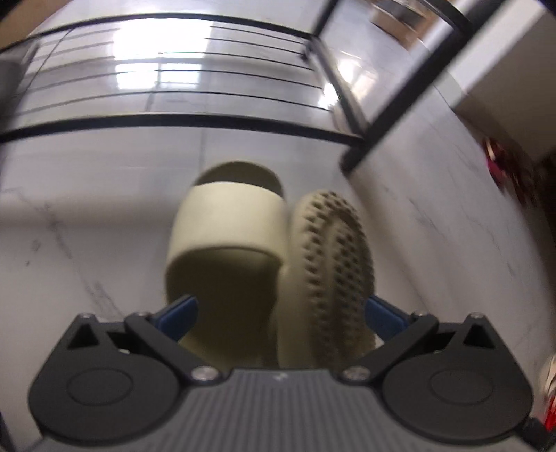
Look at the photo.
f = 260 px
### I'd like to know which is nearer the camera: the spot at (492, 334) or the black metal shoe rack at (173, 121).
spot at (492, 334)

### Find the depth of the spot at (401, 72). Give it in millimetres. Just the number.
643

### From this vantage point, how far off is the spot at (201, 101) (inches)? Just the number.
12.0

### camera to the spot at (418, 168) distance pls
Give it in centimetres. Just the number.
42.5

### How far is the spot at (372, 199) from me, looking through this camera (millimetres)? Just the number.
343

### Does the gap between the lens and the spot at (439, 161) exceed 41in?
no

